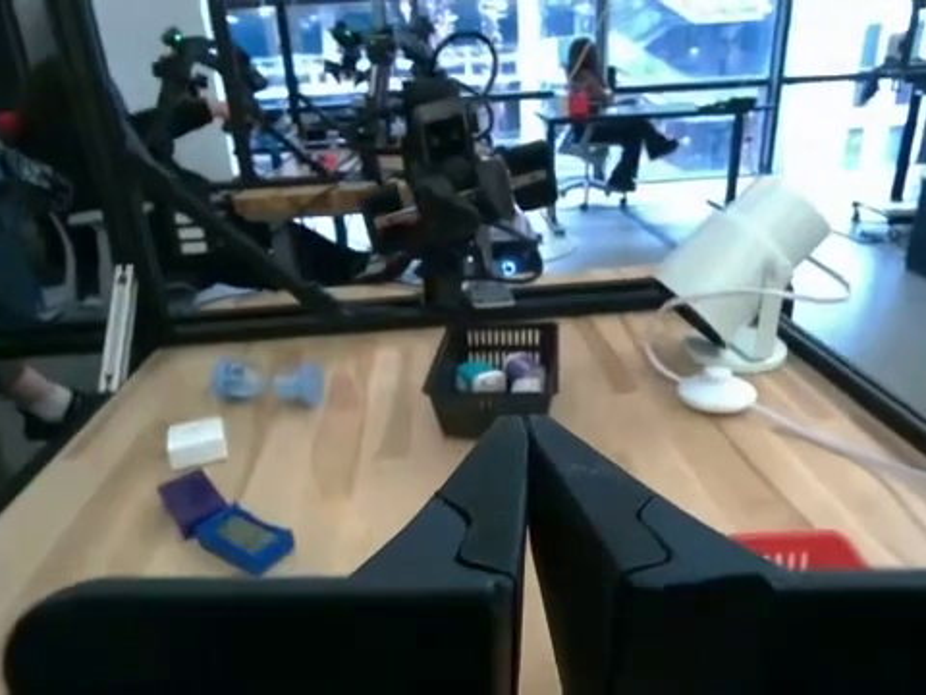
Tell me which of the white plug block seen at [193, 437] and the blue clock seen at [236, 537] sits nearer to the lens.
The blue clock is nearer.
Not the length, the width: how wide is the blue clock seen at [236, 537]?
It measures about 3.6 cm.
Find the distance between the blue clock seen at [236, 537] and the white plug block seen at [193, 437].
~13.5 cm
